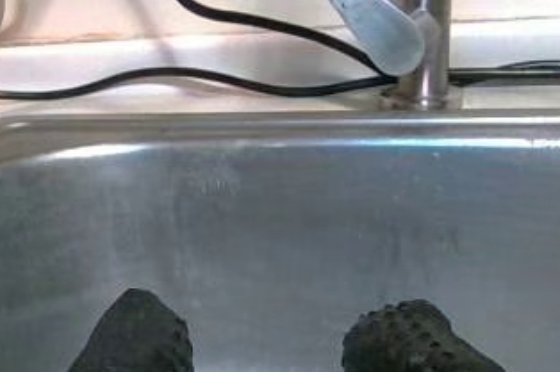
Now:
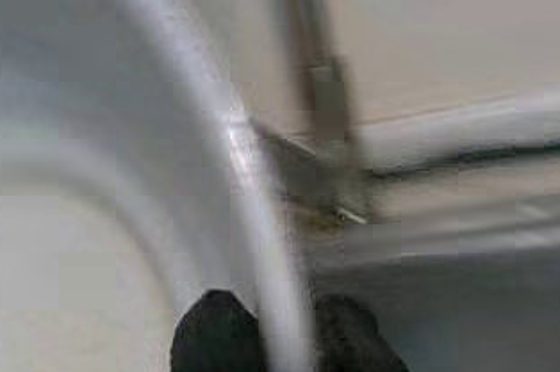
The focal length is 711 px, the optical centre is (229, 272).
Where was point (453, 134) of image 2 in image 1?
[547, 34]
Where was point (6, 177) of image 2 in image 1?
out of view
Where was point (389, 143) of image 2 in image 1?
[476, 35]
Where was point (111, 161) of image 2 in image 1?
out of view
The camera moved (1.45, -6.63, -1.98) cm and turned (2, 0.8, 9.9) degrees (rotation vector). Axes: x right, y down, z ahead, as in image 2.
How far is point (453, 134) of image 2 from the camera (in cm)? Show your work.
Match in image 1: (547, 34)
Lens distortion: small
Without the rotation = (547, 34) rotated by (-2, -0.8, -9.9) degrees = (489, 13)
Shift in y = 13 - 134 = -121 px
Pixels from centre = 13 - 272 = -259 px
Depth = (focal length * move down - pixels from centre * move ahead) / shift = (711 * (-6.63) - (-259) * (-1.98)) / (-121) = (-4713.93 - 512.82) / (-121) = -5226.75 / (-121) = 43.2 cm
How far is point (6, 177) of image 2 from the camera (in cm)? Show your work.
Match in image 1: out of view, so can't triangulate
Depth ~ 14.0 cm
